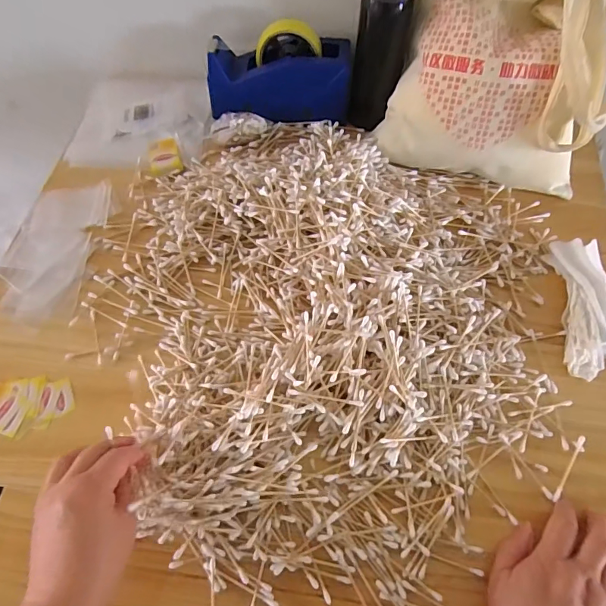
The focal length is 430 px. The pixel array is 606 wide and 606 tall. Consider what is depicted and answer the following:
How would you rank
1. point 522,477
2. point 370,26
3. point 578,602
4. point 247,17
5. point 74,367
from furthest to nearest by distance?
point 247,17, point 370,26, point 74,367, point 522,477, point 578,602

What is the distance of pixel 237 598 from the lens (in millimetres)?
383

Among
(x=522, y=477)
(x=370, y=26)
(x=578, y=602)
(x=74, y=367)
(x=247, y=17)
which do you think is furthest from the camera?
(x=247, y=17)

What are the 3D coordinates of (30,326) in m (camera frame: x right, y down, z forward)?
(-0.332, 0.029, 0.529)

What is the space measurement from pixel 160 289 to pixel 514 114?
475mm

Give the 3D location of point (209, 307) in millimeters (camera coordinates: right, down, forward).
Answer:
(-112, 5, 518)

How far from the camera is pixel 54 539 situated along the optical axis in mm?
321

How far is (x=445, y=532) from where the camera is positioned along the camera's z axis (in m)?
0.400

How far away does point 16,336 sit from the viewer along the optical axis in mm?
526

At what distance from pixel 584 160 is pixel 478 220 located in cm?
21.9

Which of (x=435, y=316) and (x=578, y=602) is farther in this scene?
(x=435, y=316)

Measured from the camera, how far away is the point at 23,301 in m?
0.534

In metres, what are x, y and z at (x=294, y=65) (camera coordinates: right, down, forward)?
(-0.012, -0.328, 0.598)

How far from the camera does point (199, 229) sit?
0.571 m

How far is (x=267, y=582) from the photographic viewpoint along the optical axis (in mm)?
383

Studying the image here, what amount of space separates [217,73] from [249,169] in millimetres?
162

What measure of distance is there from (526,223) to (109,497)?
55.9 cm

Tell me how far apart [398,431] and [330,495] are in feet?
0.293

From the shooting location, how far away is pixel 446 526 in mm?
402

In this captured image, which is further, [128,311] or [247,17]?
[247,17]

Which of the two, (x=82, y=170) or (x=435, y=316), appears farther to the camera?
(x=82, y=170)

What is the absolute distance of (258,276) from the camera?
0.527 meters

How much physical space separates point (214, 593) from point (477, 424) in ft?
0.966
